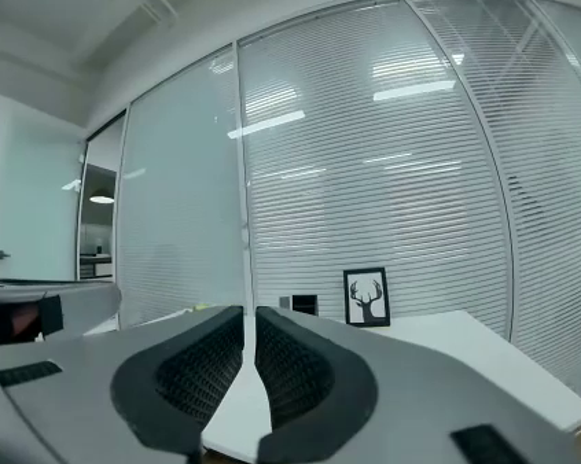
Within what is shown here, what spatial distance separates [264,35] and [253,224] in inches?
48.02

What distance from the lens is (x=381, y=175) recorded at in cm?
81.8

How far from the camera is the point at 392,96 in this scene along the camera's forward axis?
2.636 feet

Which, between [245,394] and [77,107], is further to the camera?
[77,107]

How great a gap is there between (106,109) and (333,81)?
2.350m

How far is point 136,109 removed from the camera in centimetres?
128.6

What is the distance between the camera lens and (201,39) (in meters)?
1.115

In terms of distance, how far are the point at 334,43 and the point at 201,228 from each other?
1.245 metres

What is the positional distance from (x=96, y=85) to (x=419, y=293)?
3881mm

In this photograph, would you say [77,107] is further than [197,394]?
Yes

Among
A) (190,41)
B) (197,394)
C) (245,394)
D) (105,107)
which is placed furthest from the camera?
(105,107)

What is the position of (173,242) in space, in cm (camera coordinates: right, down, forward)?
(-65.9, 7.1, 106.2)

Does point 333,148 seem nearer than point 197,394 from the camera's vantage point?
No

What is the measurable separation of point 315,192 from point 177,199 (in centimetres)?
77.7

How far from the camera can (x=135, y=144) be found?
1239 mm

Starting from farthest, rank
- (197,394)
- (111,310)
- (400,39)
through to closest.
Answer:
(400,39) → (111,310) → (197,394)

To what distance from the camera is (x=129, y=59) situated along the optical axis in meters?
1.416

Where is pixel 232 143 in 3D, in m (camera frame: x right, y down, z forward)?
(-0.291, -0.462, 0.986)

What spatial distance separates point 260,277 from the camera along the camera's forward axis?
3.040 feet

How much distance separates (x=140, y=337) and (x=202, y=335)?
2.5 centimetres

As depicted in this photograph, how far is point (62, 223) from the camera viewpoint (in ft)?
4.580

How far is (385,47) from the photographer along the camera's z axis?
2.637 feet

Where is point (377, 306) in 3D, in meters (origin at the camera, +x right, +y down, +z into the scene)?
(0.317, 0.271, 0.739)
